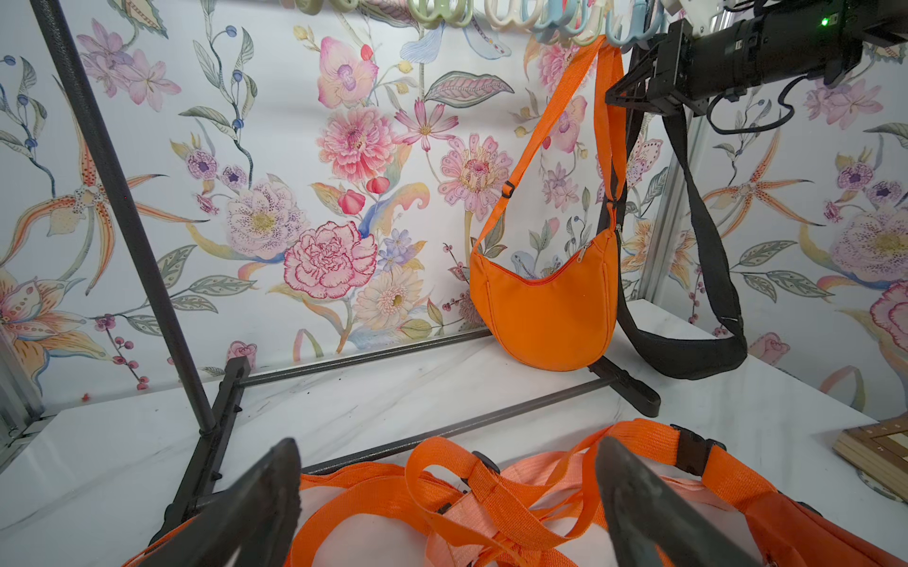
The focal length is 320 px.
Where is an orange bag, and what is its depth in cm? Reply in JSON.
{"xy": [550, 320], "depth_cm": 52.7}
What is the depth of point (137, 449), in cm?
39.0
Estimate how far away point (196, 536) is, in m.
0.062
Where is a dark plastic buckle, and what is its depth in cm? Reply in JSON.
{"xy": [695, 447], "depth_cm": 34.6}
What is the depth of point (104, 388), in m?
0.494
